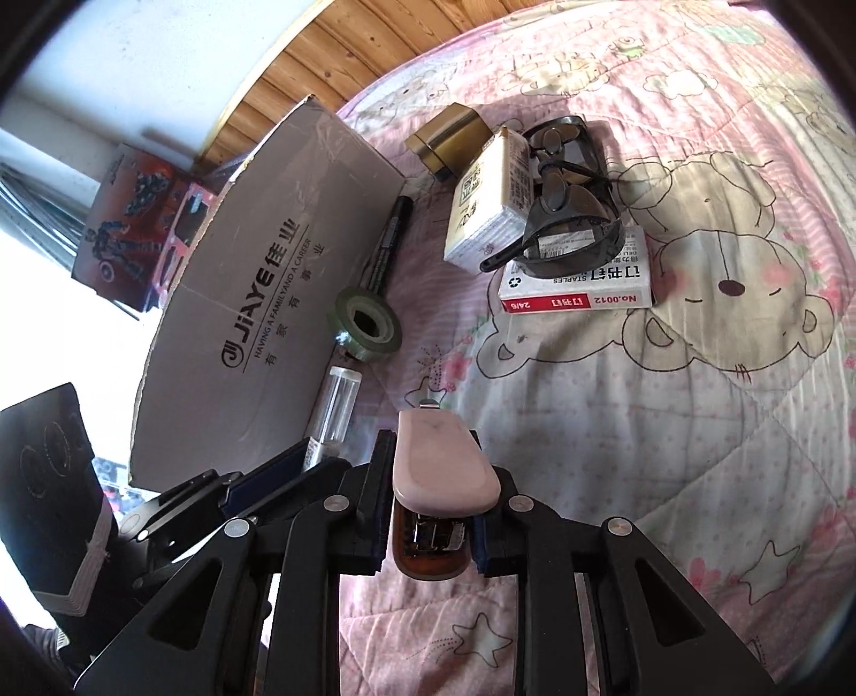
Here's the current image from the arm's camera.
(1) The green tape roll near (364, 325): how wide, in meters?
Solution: The green tape roll near (364, 325) is approximately 0.047 m in width.
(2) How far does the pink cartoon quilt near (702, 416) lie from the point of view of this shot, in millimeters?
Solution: Seen from the camera, the pink cartoon quilt near (702, 416) lies at a depth of 88 mm.
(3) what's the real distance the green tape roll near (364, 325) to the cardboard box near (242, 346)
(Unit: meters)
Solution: The green tape roll near (364, 325) and the cardboard box near (242, 346) are 0.080 m apart.
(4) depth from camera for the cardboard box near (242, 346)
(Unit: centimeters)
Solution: In this image, the depth of the cardboard box near (242, 346) is roughly 18.6 cm.
